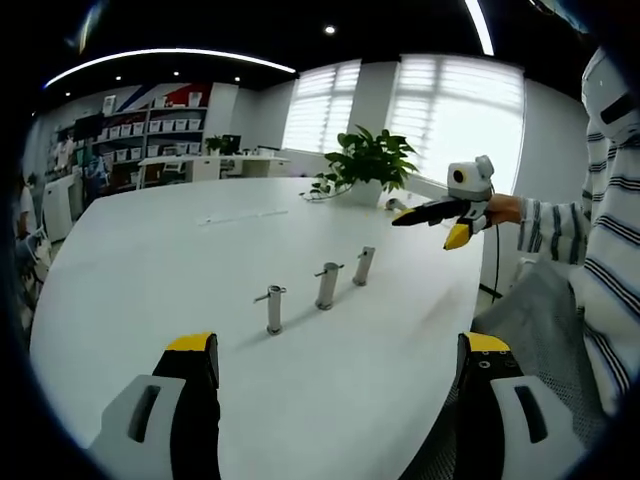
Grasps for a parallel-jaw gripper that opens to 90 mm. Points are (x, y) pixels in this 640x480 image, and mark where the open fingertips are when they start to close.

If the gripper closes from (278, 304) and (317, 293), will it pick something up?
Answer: No

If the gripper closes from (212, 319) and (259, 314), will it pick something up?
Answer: No

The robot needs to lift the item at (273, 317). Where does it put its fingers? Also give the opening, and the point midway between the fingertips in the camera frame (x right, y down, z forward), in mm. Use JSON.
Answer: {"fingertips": [[250, 328], [288, 298]], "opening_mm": 64, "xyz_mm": [-67, 73, 211]}

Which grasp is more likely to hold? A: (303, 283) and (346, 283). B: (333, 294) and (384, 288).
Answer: A

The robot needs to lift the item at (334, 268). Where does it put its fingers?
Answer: [[315, 278], [338, 293]]

